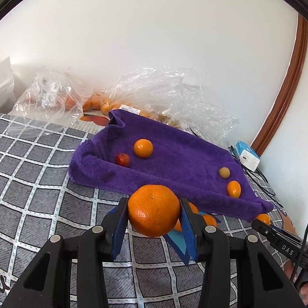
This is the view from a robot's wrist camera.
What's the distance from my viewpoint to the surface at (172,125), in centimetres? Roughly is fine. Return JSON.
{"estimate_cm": 40}

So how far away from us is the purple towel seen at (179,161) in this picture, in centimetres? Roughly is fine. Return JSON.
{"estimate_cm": 30}

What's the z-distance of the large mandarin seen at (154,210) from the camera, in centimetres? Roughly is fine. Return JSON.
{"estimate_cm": 9}

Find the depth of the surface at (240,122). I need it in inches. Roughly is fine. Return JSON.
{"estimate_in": 22}

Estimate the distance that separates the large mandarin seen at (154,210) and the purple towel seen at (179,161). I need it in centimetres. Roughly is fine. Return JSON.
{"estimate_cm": 22}

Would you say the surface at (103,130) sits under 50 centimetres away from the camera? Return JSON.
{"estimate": true}

